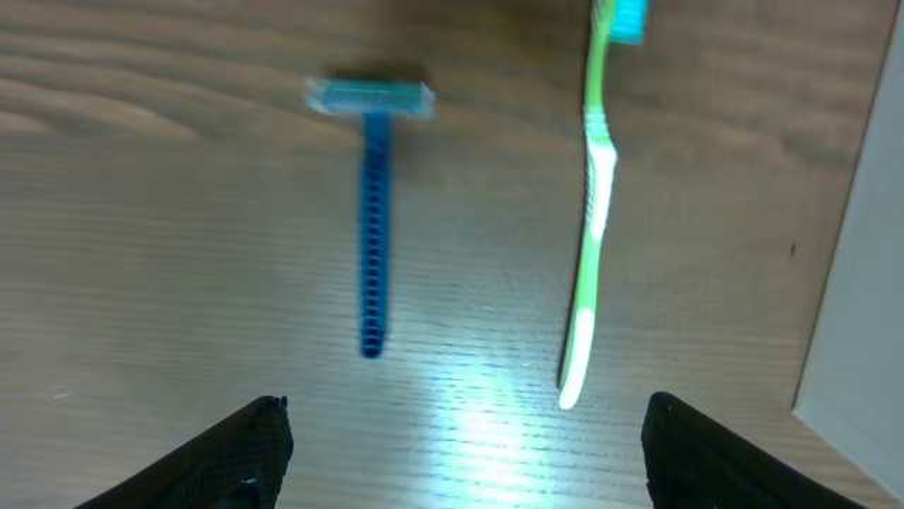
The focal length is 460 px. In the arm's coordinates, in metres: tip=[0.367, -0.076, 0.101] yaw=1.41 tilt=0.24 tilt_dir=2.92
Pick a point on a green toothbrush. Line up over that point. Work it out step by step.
Green toothbrush: at (623, 33)
Where the gripper would land: (450, 278)
Gap right in the picture ≈ 0.064 m
Gap up in the picture ≈ 0.099 m
Picture right, in the arm's axes = (cos(yaw), sin(yaw)) = (cos(1.41), sin(1.41)) = (0.160, 0.987)
Picture up, in the arm's axes = (-sin(yaw), cos(yaw)) = (-0.987, 0.160)
Move = gap right × picture right + gap up × picture up = 0.064 × (0.160, 0.987) + 0.099 × (-0.987, 0.160) = (-0.087, 0.079) m
New position = tip + move = (0.367, -0.076) + (-0.087, 0.079) = (0.280, 0.003) m
Length of the move = √((-0.087)² + 0.079²) = 0.118 m
Already lined up (within 0.02 m)? 0.118 ≥ 0.02, so no
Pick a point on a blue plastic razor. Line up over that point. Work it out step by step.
Blue plastic razor: at (375, 99)
Where the gripper would land: (450, 278)
Gap right in the picture ≈ -0.029 m
Gap up in the picture ≈ 0.073 m
Picture right, in the arm's axes = (cos(yaw), sin(yaw)) = (cos(1.41), sin(1.41)) = (0.160, 0.987)
Picture up, in the arm's axes = (-sin(yaw), cos(yaw)) = (-0.987, 0.160)
Move = gap right × picture right + gap up × picture up = -0.029 × (0.160, 0.987) + 0.073 × (-0.987, 0.160) = (-0.077, -0.017) m
New position = tip + move = (0.367, -0.076) + (-0.077, -0.017) = (0.290, -0.093) m
Length of the move = √((-0.077)² + (-0.017)²) = 0.079 m
Already lined up (within 0.02 m)? 0.079 ≥ 0.02, so no
